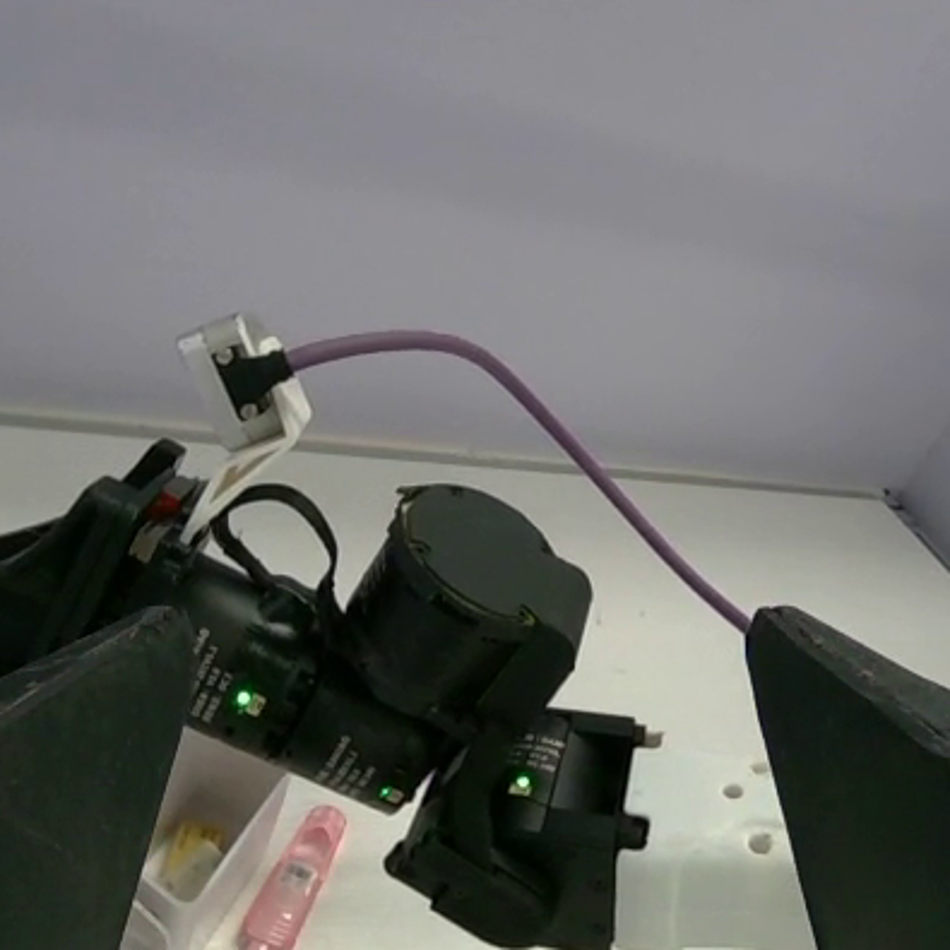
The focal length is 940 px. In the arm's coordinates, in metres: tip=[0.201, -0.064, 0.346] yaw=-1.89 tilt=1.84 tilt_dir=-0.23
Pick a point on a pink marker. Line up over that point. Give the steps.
Pink marker: pixel (275, 917)
Where the gripper would land: below the image
Offset right in the image ≈ -0.006 m
Offset up in the image ≈ 0.143 m
Image right, in the arm's axes = (cos(yaw), sin(yaw)) = (cos(-1.89), sin(-1.89)) = (-0.314, -0.949)
Image up, in the arm's axes = (-sin(yaw), cos(yaw)) = (0.949, -0.314)
Move = offset right × image right + offset up × image up = -0.006 × (-0.314, -0.949) + 0.143 × (0.949, -0.314) = (0.138, -0.039) m
Goal = tip + move = (0.201, -0.064) + (0.138, -0.039) = (0.339, -0.103) m
Length of the move = √(0.138² + (-0.039)²) = 0.143 m
Lined up already (within 0.02 m)? 0.143 ≥ 0.02, so no
